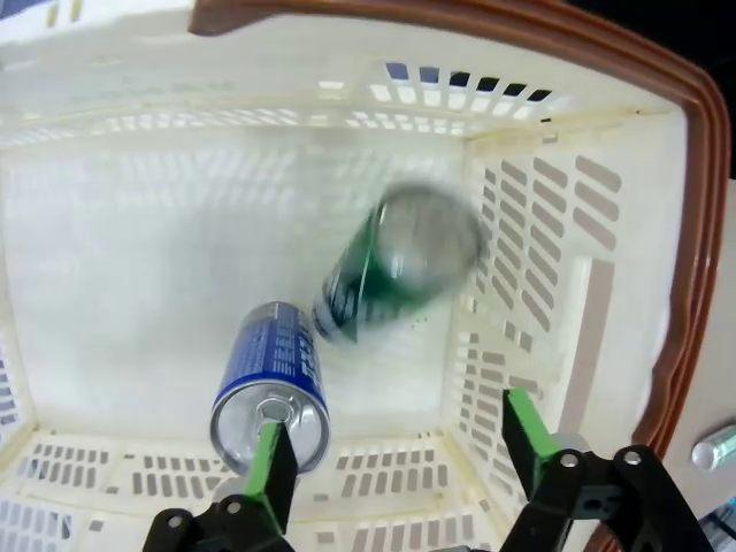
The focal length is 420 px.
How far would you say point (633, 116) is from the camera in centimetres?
12.2

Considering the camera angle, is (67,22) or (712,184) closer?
(67,22)

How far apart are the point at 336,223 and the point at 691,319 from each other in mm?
221

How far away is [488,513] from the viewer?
230 millimetres

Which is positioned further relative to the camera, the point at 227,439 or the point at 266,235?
the point at 266,235

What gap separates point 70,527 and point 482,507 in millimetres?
269

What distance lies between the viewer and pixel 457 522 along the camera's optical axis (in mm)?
227

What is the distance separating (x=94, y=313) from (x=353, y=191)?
0.21 m

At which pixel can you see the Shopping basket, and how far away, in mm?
(690, 173), 101 mm

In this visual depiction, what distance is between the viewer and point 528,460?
4.47 inches

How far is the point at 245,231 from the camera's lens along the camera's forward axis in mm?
271

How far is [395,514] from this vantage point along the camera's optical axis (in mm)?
238

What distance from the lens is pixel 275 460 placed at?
12.1 cm

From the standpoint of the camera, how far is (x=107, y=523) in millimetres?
194

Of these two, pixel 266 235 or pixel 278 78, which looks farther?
pixel 266 235

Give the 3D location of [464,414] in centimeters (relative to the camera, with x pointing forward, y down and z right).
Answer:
(29.2, 9.7, 7.0)

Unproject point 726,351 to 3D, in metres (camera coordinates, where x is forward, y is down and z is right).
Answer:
(0.403, 0.092, 0.477)

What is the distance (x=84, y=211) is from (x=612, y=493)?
1.085 feet
